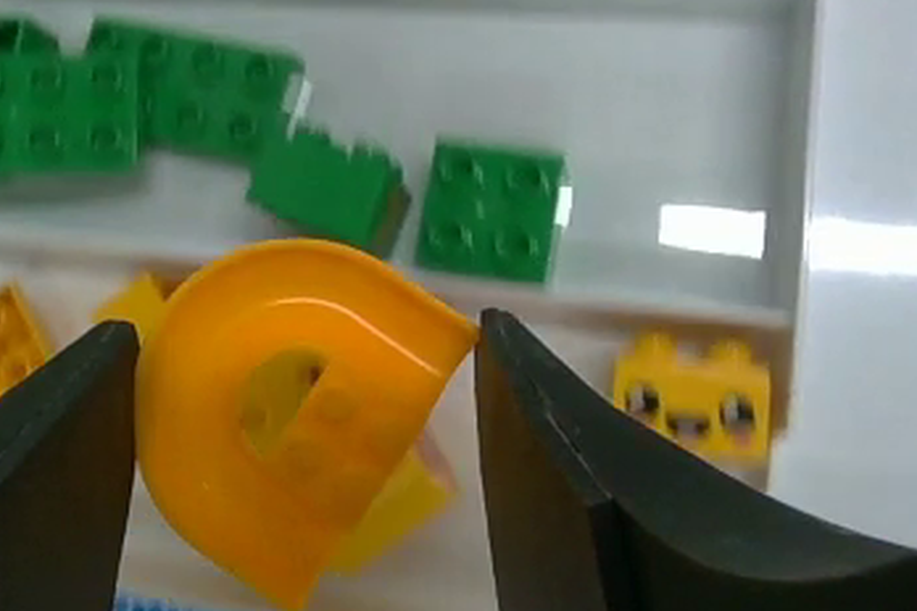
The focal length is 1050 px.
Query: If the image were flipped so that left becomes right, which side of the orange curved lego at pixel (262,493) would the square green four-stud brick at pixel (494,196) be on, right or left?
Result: left
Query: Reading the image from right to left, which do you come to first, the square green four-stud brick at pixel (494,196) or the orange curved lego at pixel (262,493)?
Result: the square green four-stud brick
